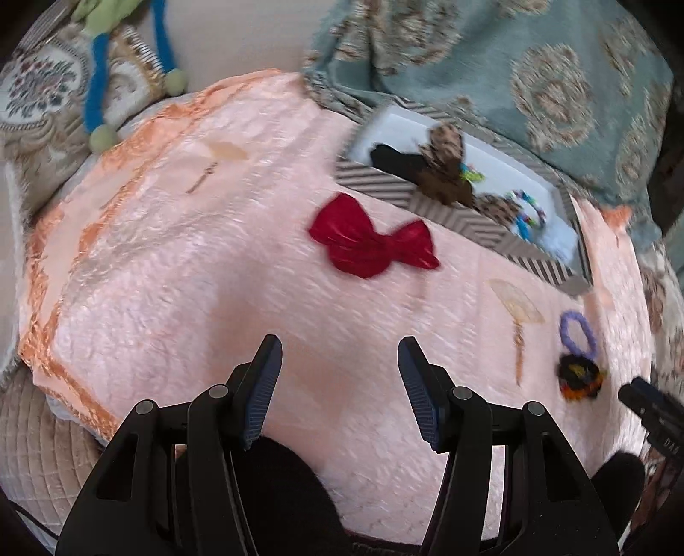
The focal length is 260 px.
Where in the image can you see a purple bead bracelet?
(577,334)

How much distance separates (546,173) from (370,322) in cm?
41.2

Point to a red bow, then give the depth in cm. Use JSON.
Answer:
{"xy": [372, 246], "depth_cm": 19.5}

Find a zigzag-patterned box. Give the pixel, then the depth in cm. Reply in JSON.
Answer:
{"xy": [385, 182], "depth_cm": 23.8}

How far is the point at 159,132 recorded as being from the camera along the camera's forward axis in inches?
11.24

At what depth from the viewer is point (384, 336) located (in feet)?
0.60

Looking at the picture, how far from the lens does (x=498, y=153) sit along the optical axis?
1.118 feet

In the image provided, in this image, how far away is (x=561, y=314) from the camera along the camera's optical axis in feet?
0.71

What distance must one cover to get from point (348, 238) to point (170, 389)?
176 mm

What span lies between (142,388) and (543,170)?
587 millimetres

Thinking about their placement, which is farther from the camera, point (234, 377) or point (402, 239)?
point (402, 239)

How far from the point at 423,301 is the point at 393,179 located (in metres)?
0.12

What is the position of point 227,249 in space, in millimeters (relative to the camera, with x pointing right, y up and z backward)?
(-82, 23, -183)

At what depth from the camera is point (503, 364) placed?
7.09 inches

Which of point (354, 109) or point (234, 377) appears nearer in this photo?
point (234, 377)

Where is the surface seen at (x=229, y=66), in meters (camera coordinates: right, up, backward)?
(-0.256, 0.503, -0.427)

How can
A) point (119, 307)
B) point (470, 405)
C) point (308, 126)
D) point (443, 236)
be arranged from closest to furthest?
point (470, 405)
point (119, 307)
point (443, 236)
point (308, 126)

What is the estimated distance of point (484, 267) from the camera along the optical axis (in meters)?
0.23

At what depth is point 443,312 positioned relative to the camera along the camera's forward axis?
0.657 feet

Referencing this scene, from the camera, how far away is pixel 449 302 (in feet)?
0.68
